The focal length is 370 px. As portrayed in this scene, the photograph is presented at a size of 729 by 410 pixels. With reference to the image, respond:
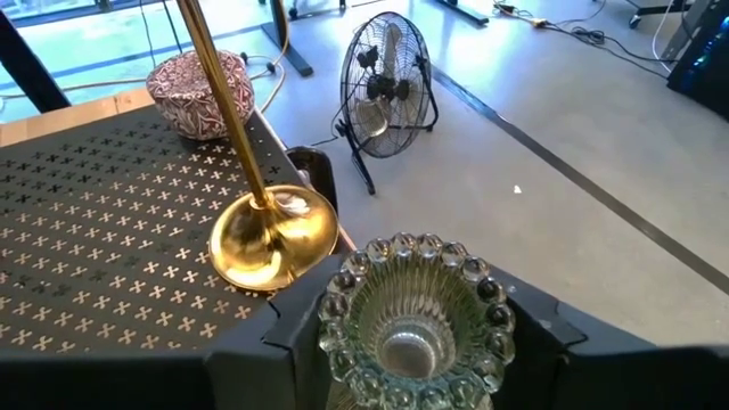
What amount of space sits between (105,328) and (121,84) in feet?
8.435

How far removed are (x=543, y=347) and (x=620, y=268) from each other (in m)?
1.526

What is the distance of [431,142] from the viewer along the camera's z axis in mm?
1774

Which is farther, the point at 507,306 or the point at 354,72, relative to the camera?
the point at 354,72

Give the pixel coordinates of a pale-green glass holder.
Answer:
[407,317]

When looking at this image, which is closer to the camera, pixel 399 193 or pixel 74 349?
pixel 74 349

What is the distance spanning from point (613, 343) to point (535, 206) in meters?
1.577

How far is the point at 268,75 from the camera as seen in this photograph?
220.5 cm

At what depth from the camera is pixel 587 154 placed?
170.4 centimetres

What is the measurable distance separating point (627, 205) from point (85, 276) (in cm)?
177.0

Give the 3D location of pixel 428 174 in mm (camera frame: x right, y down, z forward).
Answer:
(246, -142, 1634)

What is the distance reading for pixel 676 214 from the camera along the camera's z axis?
1464 millimetres

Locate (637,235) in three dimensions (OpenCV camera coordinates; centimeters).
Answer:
(101.0, 10.7, 140.3)

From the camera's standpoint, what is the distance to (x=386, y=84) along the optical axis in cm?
147.5

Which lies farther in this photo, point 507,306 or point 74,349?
point 74,349

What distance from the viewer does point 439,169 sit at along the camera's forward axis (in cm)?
165.5

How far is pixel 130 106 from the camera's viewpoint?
503 millimetres

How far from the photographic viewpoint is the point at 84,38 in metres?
2.584
